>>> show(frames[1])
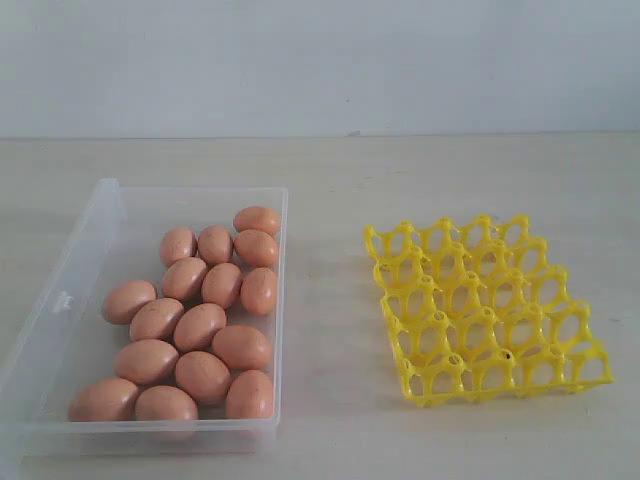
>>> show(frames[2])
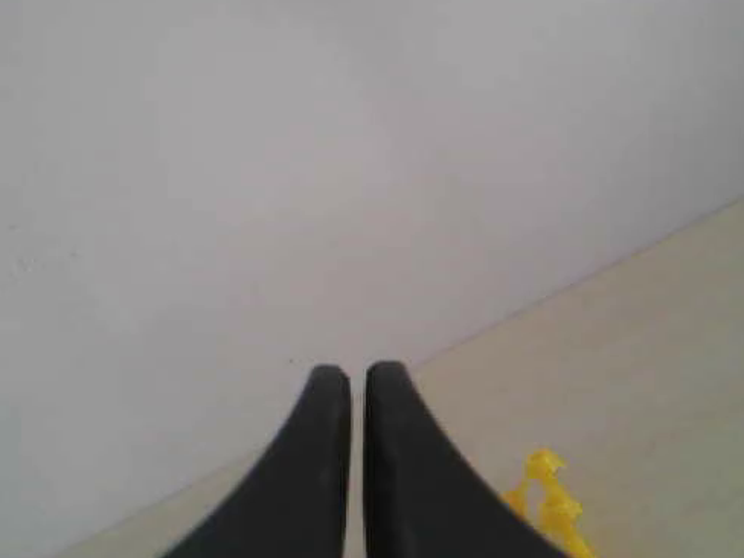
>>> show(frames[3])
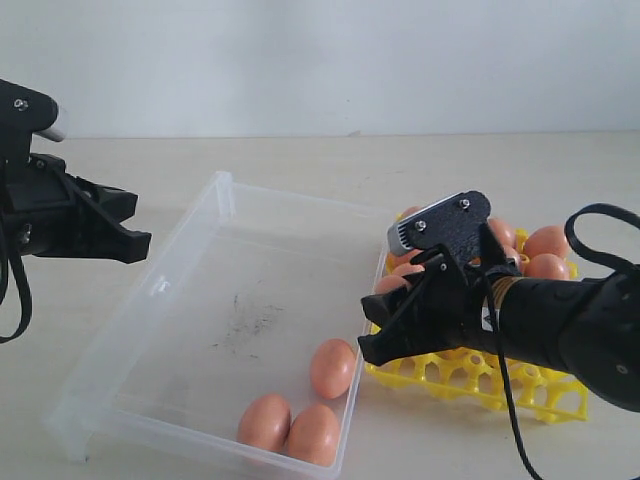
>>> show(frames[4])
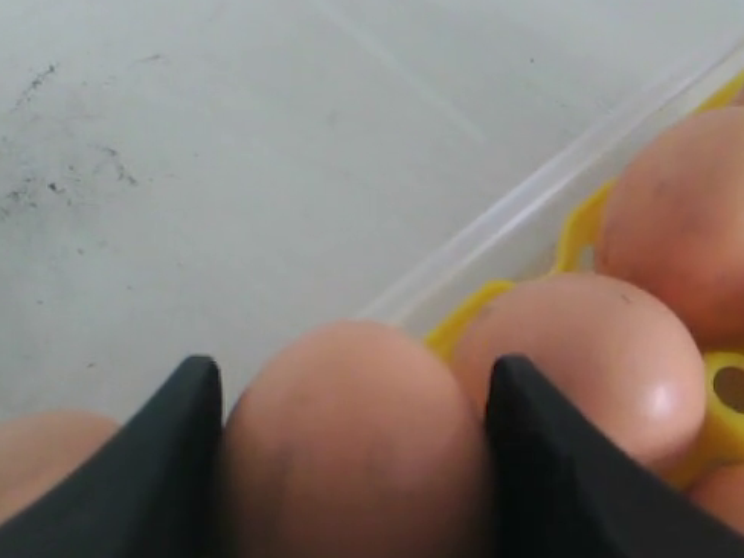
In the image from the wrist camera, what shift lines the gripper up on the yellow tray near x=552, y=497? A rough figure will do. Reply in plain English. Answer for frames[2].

In the wrist camera view, aligning the jaws with the yellow tray near x=552, y=497 takes a move of 4 inches to the right and 8 inches down.

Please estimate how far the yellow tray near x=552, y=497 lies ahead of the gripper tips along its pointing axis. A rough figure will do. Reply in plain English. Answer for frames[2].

In the gripper's forward direction, the gap from the tips to the yellow tray near x=552, y=497 measures 8 inches.

